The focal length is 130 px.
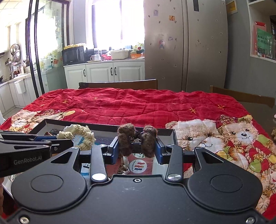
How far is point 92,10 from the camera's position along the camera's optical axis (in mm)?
1723

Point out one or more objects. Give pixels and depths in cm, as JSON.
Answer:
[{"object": "brown fuzzy clip", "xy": [135, 139], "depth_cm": 13.3}, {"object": "microwave", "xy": [73, 54], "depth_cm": 169.1}]

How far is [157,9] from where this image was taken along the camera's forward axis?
38.04 inches

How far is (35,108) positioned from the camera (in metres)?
0.428

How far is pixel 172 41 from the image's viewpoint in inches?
43.17

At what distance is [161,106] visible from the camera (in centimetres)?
39.9

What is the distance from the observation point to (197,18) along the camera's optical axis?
0.933 metres

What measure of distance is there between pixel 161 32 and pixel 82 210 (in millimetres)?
1323

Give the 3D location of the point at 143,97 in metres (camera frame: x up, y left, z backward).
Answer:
(0.041, -0.022, -0.468)

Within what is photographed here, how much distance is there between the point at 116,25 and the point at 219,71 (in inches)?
67.35

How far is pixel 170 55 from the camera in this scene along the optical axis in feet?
3.817

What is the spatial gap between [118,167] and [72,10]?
2.665 metres

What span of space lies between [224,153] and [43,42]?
2295 mm

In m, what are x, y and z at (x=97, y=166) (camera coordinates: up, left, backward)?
(-0.033, 0.023, -0.065)

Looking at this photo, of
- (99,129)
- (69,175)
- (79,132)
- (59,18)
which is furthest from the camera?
(59,18)

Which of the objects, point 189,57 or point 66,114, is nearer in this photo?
point 66,114

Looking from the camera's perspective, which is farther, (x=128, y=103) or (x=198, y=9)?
(x=198, y=9)

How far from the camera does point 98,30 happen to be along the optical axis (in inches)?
74.32
